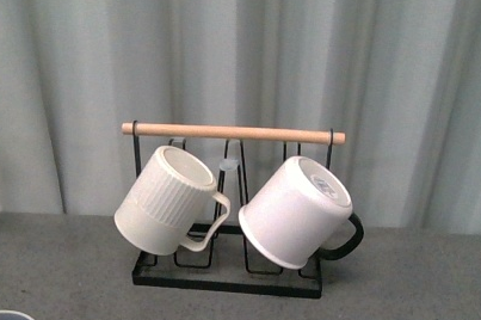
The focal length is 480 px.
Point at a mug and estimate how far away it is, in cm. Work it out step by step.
Pixel: (303, 204)
Opposite edges: (267, 257), (341, 184)
Span in the image = √((341 − 267)² + (257 − 184)²) = 104 px
True span ≈ 10.8 cm
Distance = focal length × true span / span in the image = 480 × 10.8 / 104 = 49.8 cm
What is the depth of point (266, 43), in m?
0.62
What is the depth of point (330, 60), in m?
0.59
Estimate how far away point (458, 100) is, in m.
0.63
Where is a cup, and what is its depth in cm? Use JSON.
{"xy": [173, 188], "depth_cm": 48.3}
